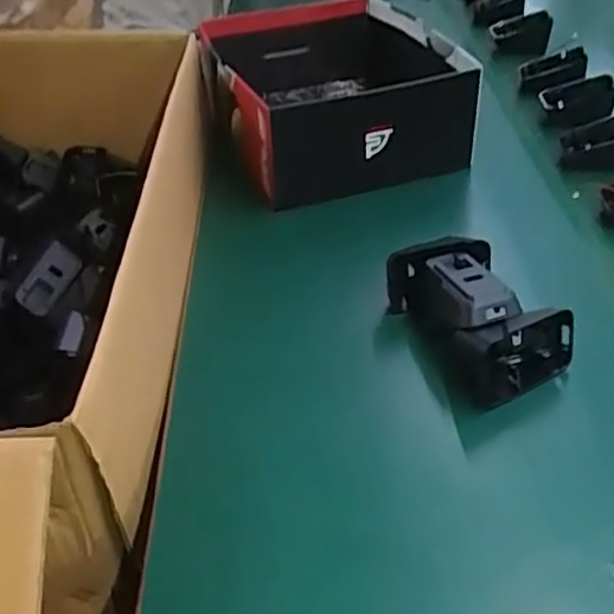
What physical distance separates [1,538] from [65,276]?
34.6 centimetres

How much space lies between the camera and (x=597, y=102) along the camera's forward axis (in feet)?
2.34

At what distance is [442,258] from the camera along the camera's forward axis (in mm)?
479

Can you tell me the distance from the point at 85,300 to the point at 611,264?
0.42 meters

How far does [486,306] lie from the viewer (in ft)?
1.41

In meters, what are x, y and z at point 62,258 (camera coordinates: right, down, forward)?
(-0.208, -0.041, 0.607)

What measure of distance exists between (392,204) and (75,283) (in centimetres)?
27.8

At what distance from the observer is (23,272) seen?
622mm

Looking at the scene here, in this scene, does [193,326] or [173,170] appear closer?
[173,170]

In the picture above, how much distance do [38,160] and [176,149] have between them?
0.31 metres

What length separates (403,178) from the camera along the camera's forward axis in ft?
2.11

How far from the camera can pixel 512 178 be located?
0.65m

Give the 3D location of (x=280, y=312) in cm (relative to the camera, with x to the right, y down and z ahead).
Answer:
(-2.3, 0.5, 61.7)

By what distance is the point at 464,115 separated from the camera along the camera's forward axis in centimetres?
61.1

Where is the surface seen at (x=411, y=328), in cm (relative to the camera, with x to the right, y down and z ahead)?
(7.3, 1.5, 49.9)

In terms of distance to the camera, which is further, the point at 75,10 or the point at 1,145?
the point at 75,10

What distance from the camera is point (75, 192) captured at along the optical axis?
2.339 feet

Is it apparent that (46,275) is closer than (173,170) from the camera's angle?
No

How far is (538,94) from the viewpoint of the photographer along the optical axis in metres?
0.75

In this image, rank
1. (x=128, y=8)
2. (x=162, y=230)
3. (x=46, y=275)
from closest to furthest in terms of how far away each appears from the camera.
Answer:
(x=162, y=230) → (x=46, y=275) → (x=128, y=8)

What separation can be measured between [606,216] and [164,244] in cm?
35.7

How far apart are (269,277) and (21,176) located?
0.31 meters

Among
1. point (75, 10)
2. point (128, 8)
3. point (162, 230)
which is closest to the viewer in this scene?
point (162, 230)
